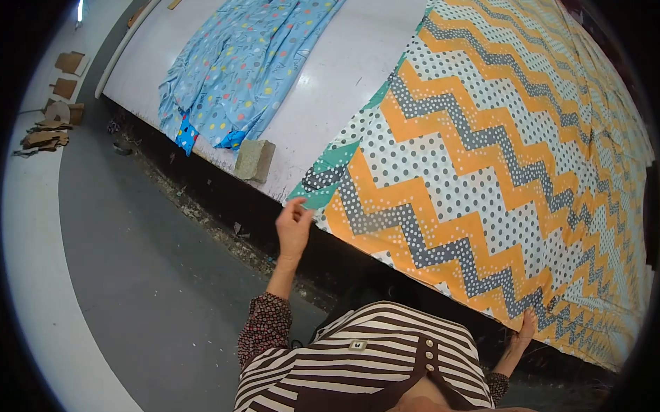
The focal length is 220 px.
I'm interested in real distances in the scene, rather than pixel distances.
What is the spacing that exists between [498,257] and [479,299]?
0.111 meters

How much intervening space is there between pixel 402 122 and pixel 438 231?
252 millimetres

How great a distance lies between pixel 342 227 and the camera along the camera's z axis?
46.4 centimetres

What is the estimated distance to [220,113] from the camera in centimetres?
58.0

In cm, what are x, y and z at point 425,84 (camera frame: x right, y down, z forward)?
(22.7, -29.4, 41.8)

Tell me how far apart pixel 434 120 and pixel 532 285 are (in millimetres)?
507

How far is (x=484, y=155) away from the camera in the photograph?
0.387 metres

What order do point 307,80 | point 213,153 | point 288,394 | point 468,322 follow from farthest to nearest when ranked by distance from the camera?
point 468,322, point 213,153, point 307,80, point 288,394

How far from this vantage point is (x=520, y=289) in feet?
1.162

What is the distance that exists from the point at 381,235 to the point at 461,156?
255 millimetres

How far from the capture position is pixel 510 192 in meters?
0.369

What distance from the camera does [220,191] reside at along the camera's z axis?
1476 mm

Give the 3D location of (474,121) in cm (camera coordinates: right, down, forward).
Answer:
(33.8, -20.4, 39.2)

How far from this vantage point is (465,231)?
40.1 cm

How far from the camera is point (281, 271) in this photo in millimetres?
405

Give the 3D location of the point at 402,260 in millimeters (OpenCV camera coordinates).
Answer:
(155, 116, 432)

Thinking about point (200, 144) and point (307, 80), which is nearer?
point (307, 80)

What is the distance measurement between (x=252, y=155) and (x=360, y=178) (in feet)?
0.871

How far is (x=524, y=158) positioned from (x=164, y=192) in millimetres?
2349

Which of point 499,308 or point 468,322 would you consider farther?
point 468,322

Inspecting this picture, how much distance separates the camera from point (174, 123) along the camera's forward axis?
2.110 feet

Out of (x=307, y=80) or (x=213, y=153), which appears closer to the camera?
(x=307, y=80)

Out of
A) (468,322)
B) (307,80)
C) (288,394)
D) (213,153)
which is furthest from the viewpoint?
(468,322)
